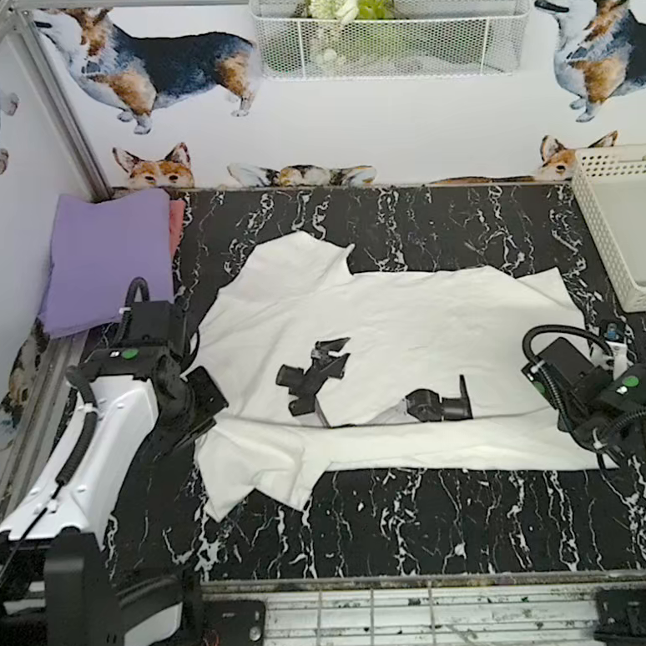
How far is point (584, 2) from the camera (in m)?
0.996
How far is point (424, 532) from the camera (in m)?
0.832
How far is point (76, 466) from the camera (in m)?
0.481
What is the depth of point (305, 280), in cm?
110.6
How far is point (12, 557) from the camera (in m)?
0.416
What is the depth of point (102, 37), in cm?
101.4
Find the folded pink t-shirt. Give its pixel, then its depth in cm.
(177, 208), 118.2 cm
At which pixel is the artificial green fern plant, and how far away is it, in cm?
(348, 12), 82.7 cm
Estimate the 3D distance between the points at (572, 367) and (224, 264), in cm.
66.9
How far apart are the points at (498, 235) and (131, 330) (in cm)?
69.8
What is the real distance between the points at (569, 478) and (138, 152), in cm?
94.9
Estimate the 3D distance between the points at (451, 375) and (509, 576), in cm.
28.5
